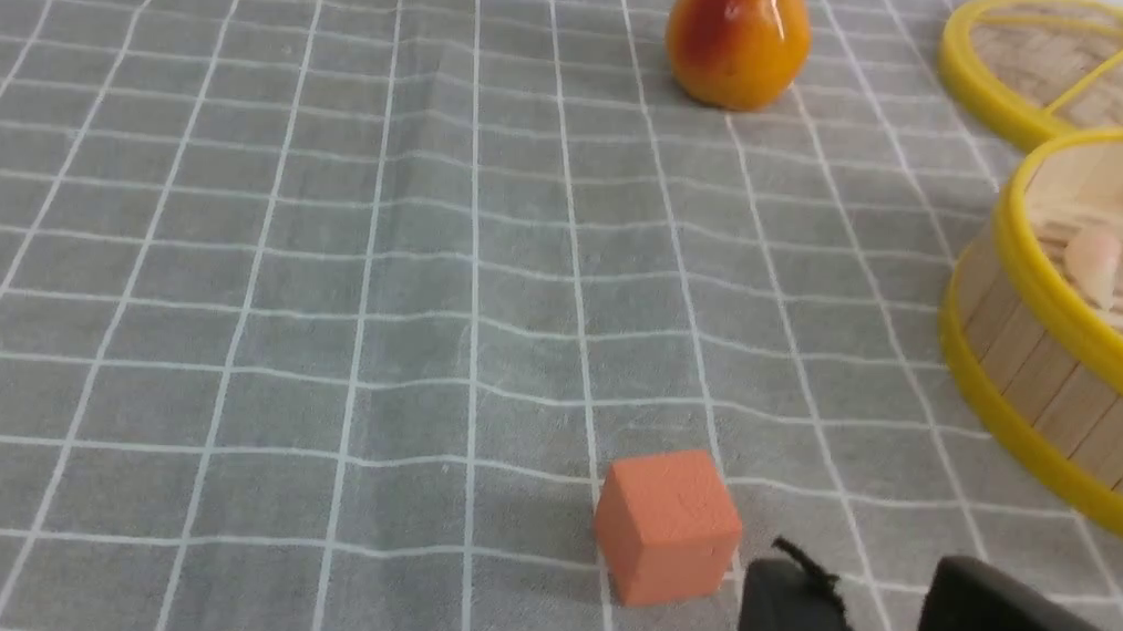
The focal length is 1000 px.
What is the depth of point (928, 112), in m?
0.594
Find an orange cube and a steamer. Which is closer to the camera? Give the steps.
Orange cube: pixel (668, 524), depth ≈ 32.1 cm
Steamer: pixel (1064, 337), depth ≈ 37.8 cm
Compare the depths: 32.1 < 37.8
Closer: orange cube
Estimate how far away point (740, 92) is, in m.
0.555
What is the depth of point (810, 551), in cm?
35.9
